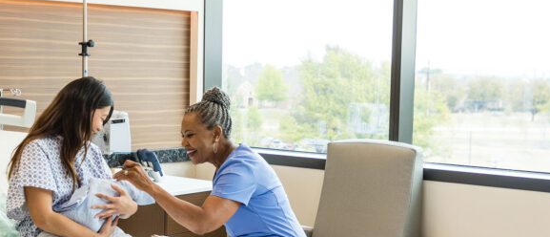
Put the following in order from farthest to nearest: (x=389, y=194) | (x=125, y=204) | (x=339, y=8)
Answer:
(x=339, y=8) → (x=389, y=194) → (x=125, y=204)

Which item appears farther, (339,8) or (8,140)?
(339,8)

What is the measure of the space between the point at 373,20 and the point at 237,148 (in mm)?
1663

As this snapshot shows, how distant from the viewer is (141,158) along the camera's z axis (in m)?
3.80

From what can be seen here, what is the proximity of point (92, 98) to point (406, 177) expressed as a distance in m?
1.61

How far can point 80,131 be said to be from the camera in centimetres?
256

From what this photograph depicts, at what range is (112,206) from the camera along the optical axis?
257cm

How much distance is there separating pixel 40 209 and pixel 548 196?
2.14 meters

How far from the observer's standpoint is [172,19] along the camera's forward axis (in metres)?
4.51

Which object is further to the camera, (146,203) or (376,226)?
(376,226)

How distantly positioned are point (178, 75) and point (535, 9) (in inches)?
75.7

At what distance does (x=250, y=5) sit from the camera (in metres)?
4.72

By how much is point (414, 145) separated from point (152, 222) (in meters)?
1.26

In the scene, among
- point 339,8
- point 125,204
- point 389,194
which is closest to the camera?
point 125,204

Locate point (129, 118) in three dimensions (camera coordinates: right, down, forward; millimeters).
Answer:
(-777, -3, 4320)

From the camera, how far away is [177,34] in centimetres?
455

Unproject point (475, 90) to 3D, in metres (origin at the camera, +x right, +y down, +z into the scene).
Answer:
(0.93, -0.13, 3.86)

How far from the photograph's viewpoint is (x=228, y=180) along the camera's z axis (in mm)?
2657

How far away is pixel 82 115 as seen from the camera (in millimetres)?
2547

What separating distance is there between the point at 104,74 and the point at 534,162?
214 cm

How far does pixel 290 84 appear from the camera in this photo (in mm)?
4547

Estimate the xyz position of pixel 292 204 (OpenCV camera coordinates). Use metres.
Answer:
(0.09, 0.45, 4.34)

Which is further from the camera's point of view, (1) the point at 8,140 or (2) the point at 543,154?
(2) the point at 543,154
